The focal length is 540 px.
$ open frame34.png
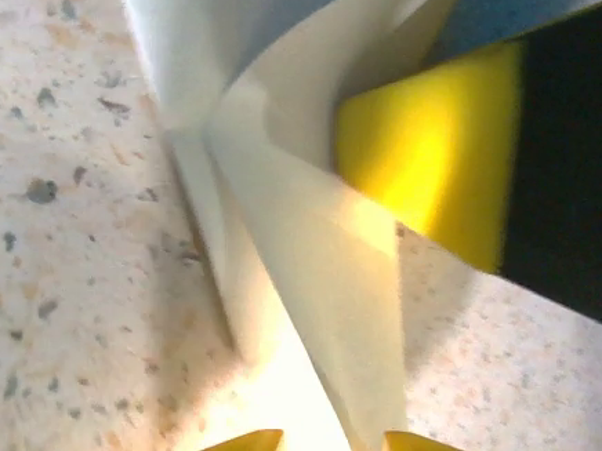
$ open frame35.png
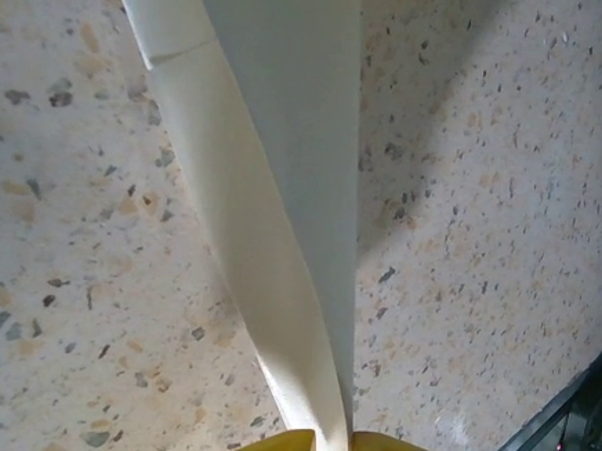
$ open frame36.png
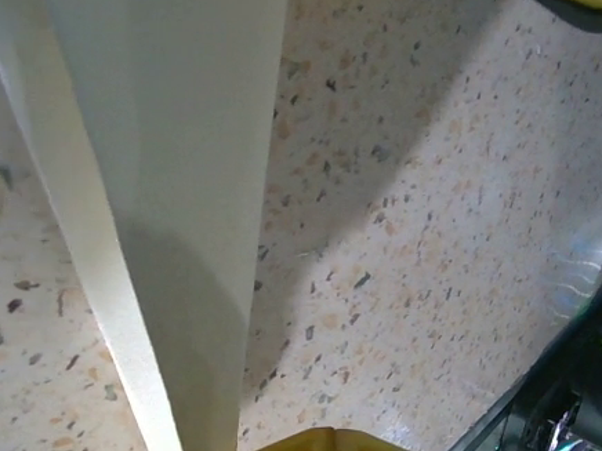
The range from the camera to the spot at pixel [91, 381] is 3 inches.
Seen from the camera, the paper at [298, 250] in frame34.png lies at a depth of 4 inches.
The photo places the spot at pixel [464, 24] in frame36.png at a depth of 5 inches.
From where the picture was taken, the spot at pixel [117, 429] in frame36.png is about 3 inches away.
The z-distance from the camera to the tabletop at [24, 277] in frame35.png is 3 inches.
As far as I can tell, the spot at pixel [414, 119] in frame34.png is 3 inches from the camera.
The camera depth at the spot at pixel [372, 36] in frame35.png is 4 inches.
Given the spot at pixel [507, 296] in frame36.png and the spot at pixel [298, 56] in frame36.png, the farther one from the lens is the spot at pixel [507, 296] in frame36.png.
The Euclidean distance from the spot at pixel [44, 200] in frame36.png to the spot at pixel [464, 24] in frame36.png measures 4 inches.
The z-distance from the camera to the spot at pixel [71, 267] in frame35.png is 3 inches.
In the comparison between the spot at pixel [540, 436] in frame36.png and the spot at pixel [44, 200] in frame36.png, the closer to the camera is the spot at pixel [44, 200] in frame36.png.
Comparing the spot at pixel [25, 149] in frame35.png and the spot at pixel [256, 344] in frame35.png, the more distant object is the spot at pixel [256, 344] in frame35.png.
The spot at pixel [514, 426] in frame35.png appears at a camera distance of 8 inches.
